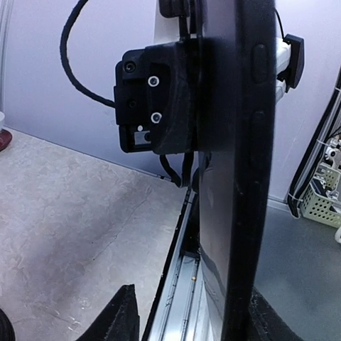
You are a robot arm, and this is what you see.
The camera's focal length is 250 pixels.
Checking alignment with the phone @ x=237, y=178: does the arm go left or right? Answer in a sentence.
With respect to the fingers, the phone @ x=237, y=178 is located on the right.
